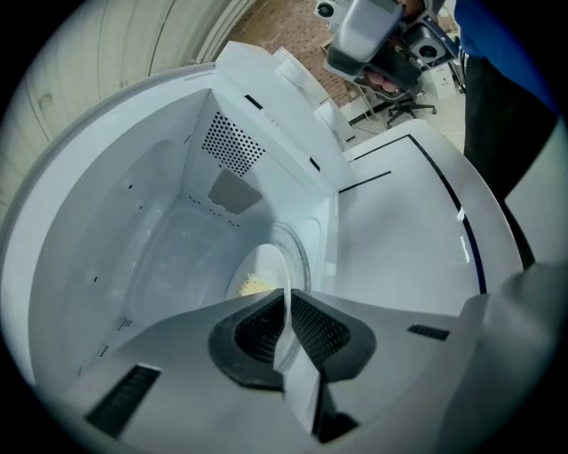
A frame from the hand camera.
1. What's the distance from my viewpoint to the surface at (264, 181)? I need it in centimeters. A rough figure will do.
roughly 17 cm
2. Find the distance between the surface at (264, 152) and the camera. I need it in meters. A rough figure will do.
roughly 0.13 m
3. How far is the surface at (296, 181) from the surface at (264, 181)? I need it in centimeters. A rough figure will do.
roughly 4 cm
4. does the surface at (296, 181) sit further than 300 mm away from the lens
no
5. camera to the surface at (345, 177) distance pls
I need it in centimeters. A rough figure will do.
roughly 19 cm
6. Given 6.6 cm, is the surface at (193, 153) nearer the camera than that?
no
